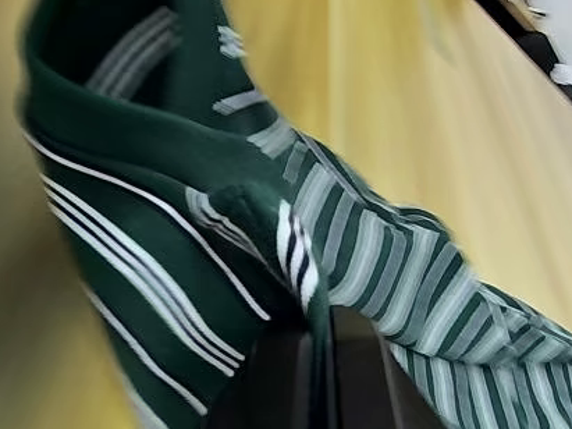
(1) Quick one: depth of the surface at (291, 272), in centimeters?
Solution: Roughly 8.1 centimeters from the viewpoint.
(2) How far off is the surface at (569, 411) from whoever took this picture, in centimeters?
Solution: The camera is 25.0 centimeters from the surface at (569, 411).
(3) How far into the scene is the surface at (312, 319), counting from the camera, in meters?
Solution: 0.075 meters.
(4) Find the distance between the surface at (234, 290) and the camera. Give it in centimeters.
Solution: About 10.3 centimeters.
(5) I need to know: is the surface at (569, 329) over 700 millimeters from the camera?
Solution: nope
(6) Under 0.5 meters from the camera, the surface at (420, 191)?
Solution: yep
